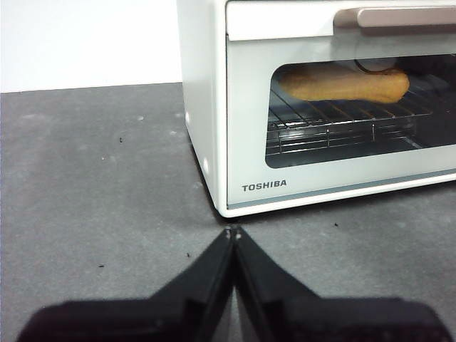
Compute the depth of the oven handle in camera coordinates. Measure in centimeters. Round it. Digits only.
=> 22
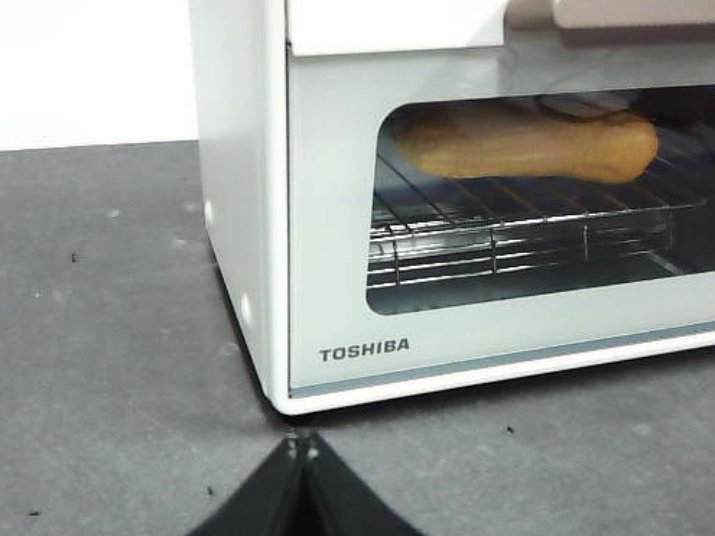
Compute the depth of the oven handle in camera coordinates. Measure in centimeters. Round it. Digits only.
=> 22
